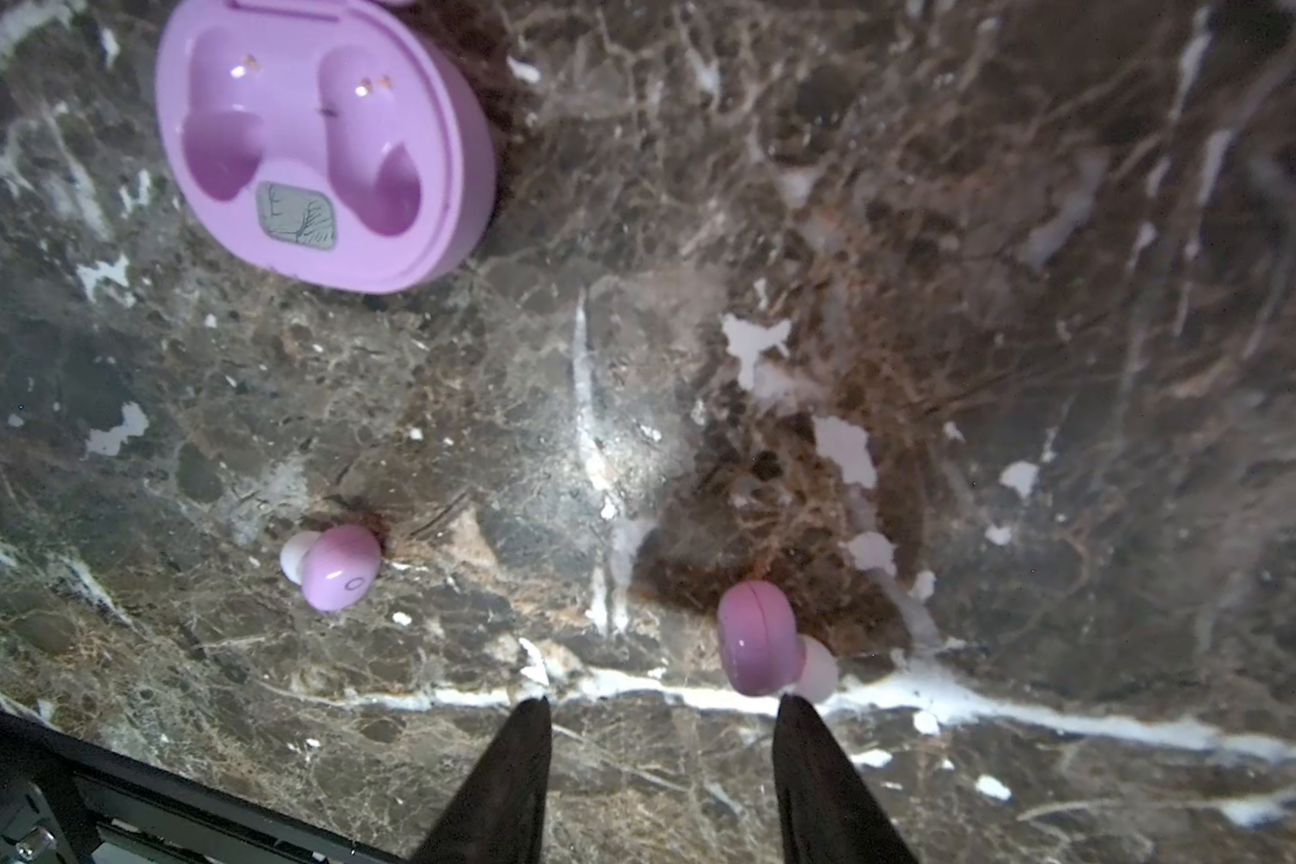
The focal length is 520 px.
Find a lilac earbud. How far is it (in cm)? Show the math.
Pixel: (754, 622)
Opposite edges: (720, 649), (795, 625)
Size in pixels = √((795 - 720)² + (649 - 625)²) = 79 px
Physical size ≈ 1.5 cm
Distance = focal length × physical size / size in pixels = 520 × 1.5 / 79 = 9.9 cm
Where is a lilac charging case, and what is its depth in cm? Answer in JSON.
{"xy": [324, 127], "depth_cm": 8.3}
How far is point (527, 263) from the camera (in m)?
0.10
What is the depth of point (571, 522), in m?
0.12
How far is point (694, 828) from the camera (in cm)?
13.6
